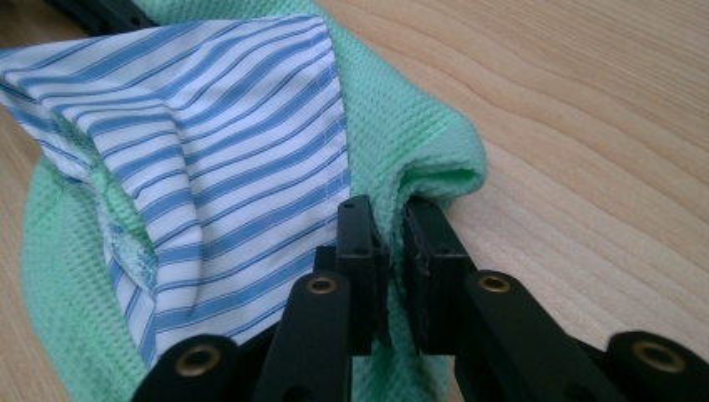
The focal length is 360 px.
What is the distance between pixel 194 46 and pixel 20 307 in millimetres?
98

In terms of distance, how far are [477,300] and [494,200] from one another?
2.50 inches

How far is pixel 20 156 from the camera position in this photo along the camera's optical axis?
13.7cm

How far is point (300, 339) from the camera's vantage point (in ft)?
0.182

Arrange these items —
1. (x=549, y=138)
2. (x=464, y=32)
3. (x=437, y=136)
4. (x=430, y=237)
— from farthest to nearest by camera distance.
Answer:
(x=464, y=32) > (x=549, y=138) > (x=437, y=136) > (x=430, y=237)

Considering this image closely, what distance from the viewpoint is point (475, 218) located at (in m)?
0.117

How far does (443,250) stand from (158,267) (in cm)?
7.1

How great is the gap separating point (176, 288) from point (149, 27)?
0.105 metres

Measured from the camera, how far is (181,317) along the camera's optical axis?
88 mm

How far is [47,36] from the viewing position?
16.4 cm

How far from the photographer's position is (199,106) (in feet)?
0.405

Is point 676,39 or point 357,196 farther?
point 676,39

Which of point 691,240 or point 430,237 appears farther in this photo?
point 691,240

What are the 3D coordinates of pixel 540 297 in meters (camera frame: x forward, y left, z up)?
(0.105, -0.055, -0.028)

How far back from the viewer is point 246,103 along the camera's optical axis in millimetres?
122

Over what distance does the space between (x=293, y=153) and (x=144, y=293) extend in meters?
0.056

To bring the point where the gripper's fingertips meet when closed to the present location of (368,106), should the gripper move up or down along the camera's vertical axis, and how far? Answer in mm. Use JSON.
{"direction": "up", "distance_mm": 37}

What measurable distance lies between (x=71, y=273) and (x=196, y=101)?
0.211 feet

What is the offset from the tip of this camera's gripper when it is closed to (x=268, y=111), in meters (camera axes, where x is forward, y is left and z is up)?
(0.008, 0.037, 0.038)

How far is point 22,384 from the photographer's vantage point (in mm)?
98

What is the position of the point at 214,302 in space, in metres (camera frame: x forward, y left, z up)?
(0.092, 0.035, -0.025)

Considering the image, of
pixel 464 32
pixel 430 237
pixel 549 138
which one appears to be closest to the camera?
pixel 430 237

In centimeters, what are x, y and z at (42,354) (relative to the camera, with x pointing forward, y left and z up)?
(9.3, 8.0, -3.9)

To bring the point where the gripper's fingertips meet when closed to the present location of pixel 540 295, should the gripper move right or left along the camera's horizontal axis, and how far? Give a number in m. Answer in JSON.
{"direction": "right", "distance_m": 0.046}

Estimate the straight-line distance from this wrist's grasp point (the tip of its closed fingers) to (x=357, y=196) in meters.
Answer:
0.018

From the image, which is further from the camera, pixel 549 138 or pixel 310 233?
pixel 549 138

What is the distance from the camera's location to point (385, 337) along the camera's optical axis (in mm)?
83
